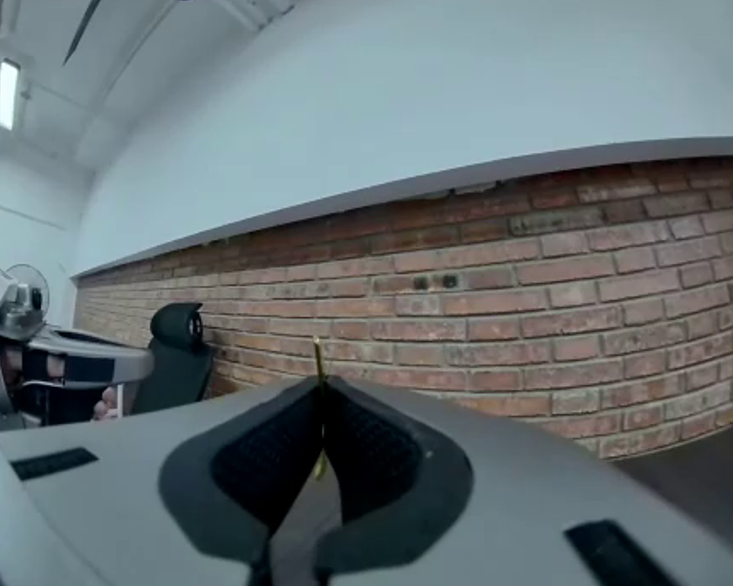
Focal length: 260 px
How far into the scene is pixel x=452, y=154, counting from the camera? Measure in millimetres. From the viewpoint of this photo, pixel x=452, y=154 is 512 mm away.
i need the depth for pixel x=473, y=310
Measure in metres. From the lens, pixel x=473, y=310 is about 0.595 m away.
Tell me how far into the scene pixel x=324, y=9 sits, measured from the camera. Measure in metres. Pixel x=324, y=9 lies at roughly 0.756 m from the camera.
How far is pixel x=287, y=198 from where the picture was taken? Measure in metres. Pixel x=287, y=198 appears at a camera distance of 0.681 m.
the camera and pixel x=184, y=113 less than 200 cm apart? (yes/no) yes
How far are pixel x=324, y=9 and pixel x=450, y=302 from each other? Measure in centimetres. The Euclidean distance from pixel x=324, y=9 to pixel x=450, y=302 measures 138.7 cm.
